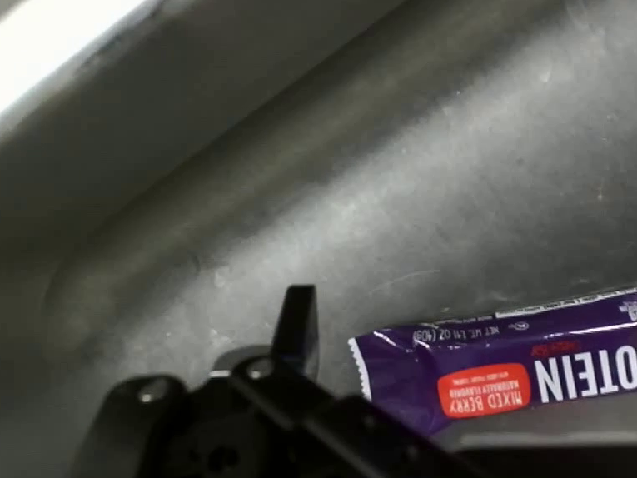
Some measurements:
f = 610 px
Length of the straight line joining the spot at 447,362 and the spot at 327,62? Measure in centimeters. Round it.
The spot at 327,62 lies at a distance from the spot at 447,362 of about 12 cm.

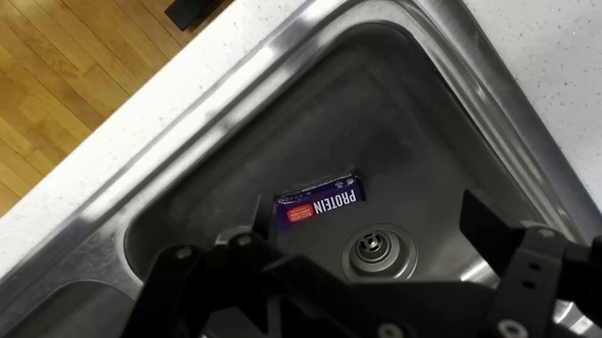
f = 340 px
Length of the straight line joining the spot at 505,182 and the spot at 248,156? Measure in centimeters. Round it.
The spot at 248,156 lies at a distance from the spot at 505,182 of about 31 cm.

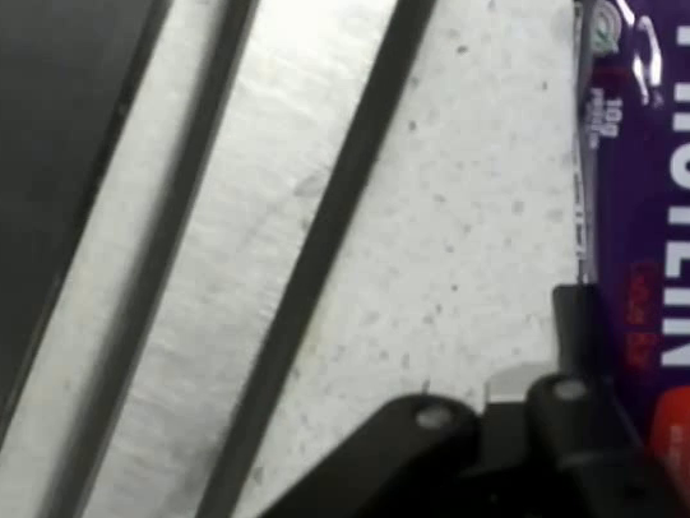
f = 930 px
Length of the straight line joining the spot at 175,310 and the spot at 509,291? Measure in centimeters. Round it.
The spot at 509,291 lies at a distance from the spot at 175,310 of about 7 cm.

